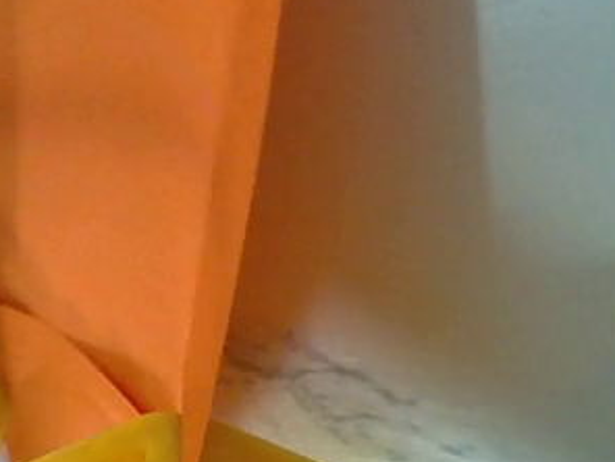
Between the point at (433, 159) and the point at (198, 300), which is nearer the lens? the point at (433, 159)
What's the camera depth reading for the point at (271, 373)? approx. 9.1 cm
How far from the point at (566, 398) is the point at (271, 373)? approx. 3.5 cm
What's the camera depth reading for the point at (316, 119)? approx. 6.8 cm
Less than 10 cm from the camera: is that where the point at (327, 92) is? yes
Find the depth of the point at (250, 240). approx. 8.2 cm
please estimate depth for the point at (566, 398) approx. 6.5 cm
